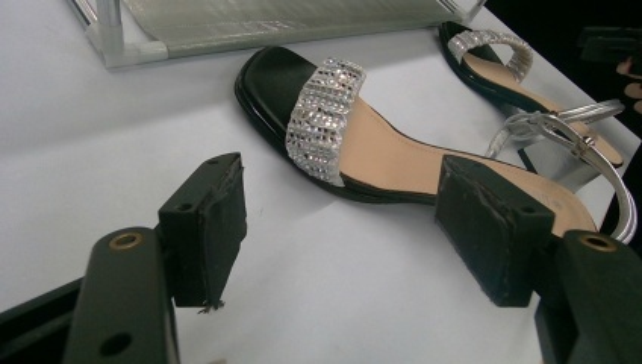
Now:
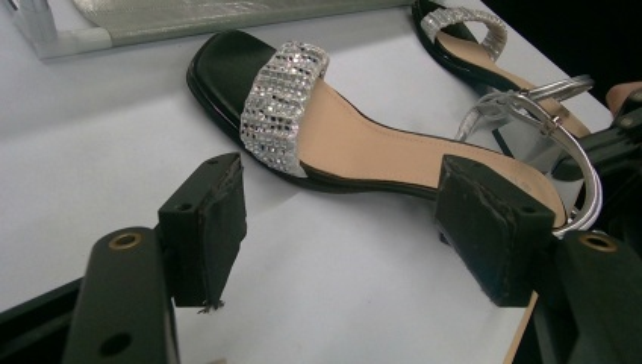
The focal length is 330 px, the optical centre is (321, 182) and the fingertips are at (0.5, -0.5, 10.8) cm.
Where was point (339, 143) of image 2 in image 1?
[375, 155]
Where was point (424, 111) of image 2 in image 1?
[452, 128]
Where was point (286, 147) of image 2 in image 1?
[329, 157]
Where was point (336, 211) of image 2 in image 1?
[369, 221]
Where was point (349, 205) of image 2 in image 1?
[382, 215]
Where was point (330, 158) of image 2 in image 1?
[367, 169]
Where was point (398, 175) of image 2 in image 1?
[429, 187]
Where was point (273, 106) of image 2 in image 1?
[318, 118]
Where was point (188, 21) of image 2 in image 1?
[235, 37]
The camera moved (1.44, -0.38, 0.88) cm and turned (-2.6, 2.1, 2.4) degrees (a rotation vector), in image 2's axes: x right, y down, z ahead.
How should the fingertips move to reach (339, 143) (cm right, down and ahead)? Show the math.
Match in image 1: (375, 155)
Lens distortion: small
With the camera's turn undone = (375, 155) rotated by (2.6, -2.1, -2.4) degrees = (361, 138)
Disparity in x = 361 - 339 = 22 px
Pixels from centre = 361 - 321 = 40 px
Depth = (focal length × move right - pixels from centre × move ahead) / disparity = (330 × 1.44 - 40 × 0.88) / 22 = (475.2 - 35.2) / 22 = 440 / 22 = 20.0 cm
Right of the camera = (x - centre x) × depth / focal length = (339 - 321) × 20.0 / 330 = 1.1 cm
Down from the camera = (y - centre y) × depth / focal length = (143 - 182) × 20.0 / 330 = -2.4 cm
Offset = (right, down, depth) - fingertips = (1.1, -2.4, 20.0) - (0.5, -0.5, 10.8) = (0.6, -1.9, 9.2) cm
Between the fingers? no
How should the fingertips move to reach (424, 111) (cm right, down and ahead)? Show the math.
Match in image 1: (452, 128)
Lens distortion: small
With the camera's turn undone = (452, 128) rotated by (2.6, -2.1, -2.4) degrees = (437, 108)
Disparity in x = 437 - 424 = 13 px
Pixels from centre = 437 - 321 = 116 px
Depth = (focal length × move right - pixels from centre × move ahead) / disparity = (330 × 1.44 - 116 × 0.88) / 13 = (475.2 - 102.08) / 13 = 373.12 / 13 = 28.7 cm
Right of the camera = (x - centre x) × depth / focal length = (424 - 321) × 28.7 / 330 = 9.0 cm
Down from the camera = (y - centre y) × depth / focal length = (111 - 182) × 28.7 / 330 = -6.2 cm
Offset = (right, down, depth) - fingertips = (9.0, -6.2, 28.7) - (0.5, -0.5, 10.8) = (8.5, -5.7, 17.9) cm
Between the fingers? no
